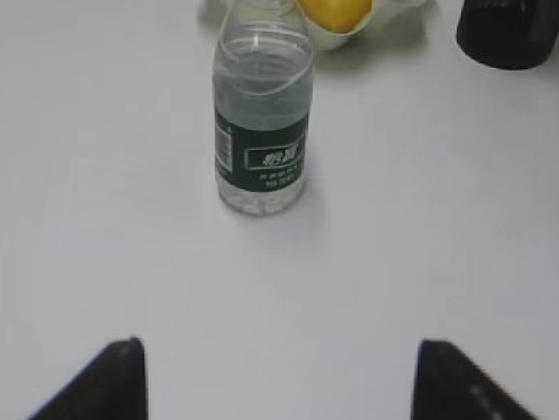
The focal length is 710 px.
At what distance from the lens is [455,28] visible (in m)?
0.610

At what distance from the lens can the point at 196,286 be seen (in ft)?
1.385

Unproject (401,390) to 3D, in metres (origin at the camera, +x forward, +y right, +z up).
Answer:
(0.383, 0.065, -0.096)

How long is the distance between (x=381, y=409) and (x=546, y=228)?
17.4 cm

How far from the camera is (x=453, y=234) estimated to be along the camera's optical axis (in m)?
0.457

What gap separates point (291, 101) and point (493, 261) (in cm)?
16.3

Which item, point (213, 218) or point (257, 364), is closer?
point (257, 364)

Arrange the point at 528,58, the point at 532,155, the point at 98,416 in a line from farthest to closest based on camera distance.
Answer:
the point at 528,58
the point at 532,155
the point at 98,416

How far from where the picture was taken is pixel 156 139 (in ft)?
1.651

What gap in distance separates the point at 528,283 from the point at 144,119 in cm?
28.4

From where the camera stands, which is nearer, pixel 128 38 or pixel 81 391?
pixel 81 391

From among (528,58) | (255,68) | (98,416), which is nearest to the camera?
(98,416)

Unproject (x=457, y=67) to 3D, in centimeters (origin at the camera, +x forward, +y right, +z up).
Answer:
(57.3, 14.3, 11.5)

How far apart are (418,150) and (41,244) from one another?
264mm

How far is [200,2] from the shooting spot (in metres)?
0.620

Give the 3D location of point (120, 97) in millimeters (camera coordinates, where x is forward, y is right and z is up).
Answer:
(532, -120, 85)

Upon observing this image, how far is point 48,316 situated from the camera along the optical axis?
40.3cm

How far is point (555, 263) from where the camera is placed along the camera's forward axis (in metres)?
0.444

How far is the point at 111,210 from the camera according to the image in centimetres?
45.8

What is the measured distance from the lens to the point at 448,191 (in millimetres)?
482

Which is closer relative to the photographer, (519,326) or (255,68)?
(255,68)

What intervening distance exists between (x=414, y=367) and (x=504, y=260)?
0.100 meters

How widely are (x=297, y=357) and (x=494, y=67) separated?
0.311m
